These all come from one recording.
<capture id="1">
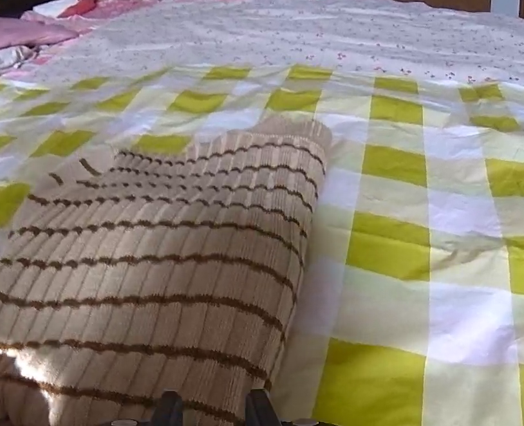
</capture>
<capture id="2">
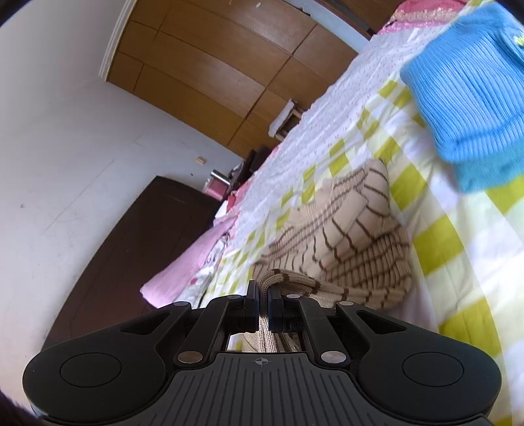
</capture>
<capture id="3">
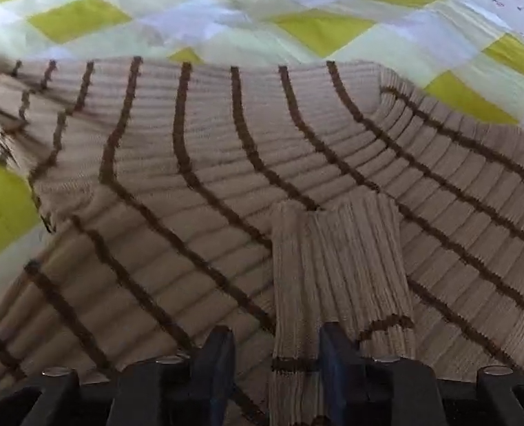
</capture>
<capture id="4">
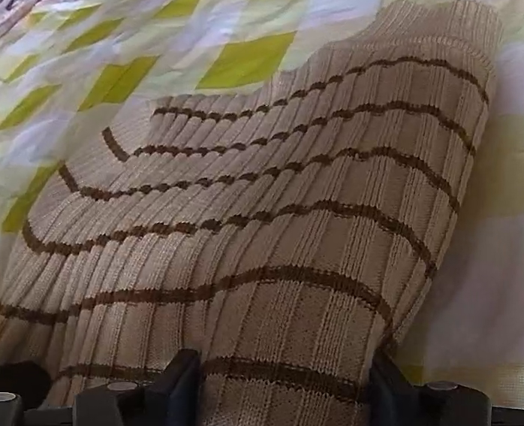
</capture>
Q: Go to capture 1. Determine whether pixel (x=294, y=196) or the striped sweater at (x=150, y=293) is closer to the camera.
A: The nearer one is the striped sweater at (x=150, y=293).
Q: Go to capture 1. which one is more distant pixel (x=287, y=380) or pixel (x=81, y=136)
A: It's pixel (x=81, y=136).
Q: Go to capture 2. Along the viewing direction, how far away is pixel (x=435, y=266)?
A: Estimated at 21.1 cm.
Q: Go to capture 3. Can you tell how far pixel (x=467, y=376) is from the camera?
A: I'd estimate 16.7 cm.
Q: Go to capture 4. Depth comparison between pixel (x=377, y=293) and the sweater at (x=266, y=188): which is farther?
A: The more distant is the sweater at (x=266, y=188).
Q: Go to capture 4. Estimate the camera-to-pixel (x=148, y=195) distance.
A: Roughly 21.2 cm.
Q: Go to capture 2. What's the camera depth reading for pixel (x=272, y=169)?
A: That's 120.9 cm.
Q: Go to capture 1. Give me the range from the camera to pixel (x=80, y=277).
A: I'd estimate 23.5 cm.
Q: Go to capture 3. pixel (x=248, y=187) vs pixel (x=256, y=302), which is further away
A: I think pixel (x=248, y=187).
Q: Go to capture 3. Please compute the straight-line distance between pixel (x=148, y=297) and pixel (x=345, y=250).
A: They're about 7.5 cm apart.
